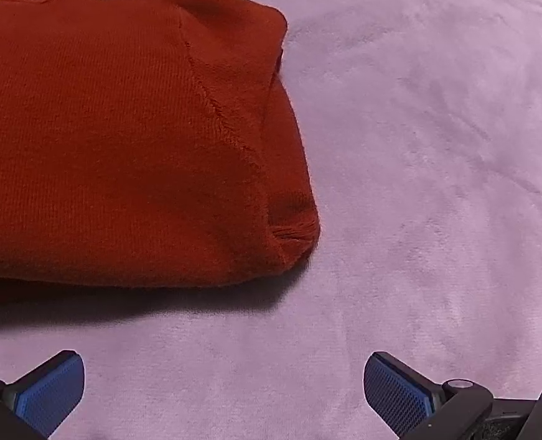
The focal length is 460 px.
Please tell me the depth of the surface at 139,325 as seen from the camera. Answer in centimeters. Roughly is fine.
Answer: 21cm.
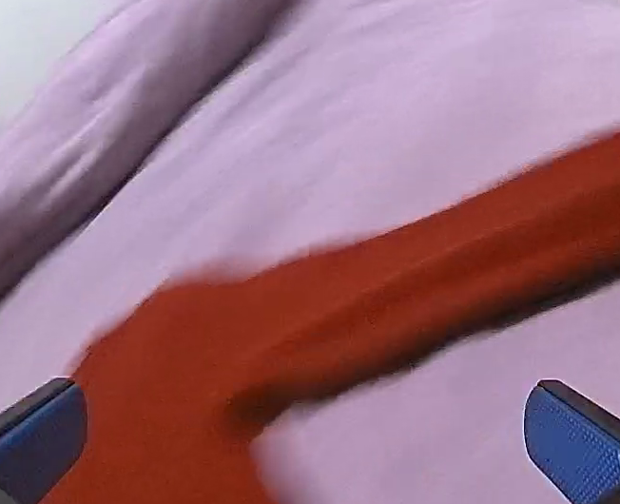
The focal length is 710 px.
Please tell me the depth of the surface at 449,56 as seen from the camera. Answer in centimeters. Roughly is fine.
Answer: 57cm.
